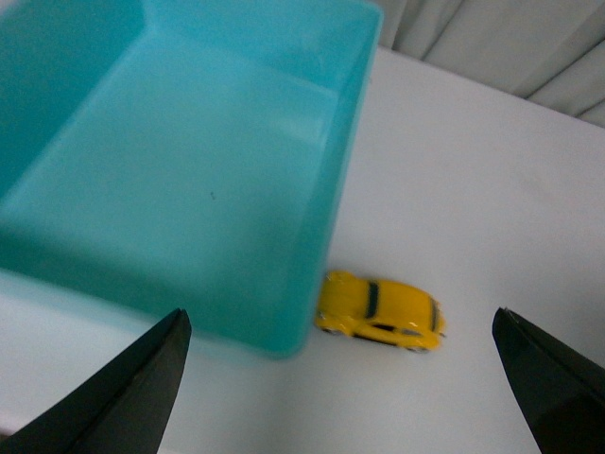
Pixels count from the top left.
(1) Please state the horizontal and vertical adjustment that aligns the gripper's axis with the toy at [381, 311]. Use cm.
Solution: The in-plane displacement from the gripper axis to the toy at [381, 311] amounts to 4.9 cm to the right and 11.9 cm down.
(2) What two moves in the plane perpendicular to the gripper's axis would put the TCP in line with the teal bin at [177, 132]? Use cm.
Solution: You'd move 12.9 cm to the left and 2.9 cm down.
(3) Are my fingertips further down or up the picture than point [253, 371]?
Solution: The fingertips are further up in the picture.
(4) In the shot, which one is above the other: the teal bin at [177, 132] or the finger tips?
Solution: The teal bin at [177, 132] appears above the finger tips in the shot.
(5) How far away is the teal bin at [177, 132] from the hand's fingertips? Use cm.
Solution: I estimate 31.5 cm.
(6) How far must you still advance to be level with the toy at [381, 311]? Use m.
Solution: 0.133 m from the fingertips.
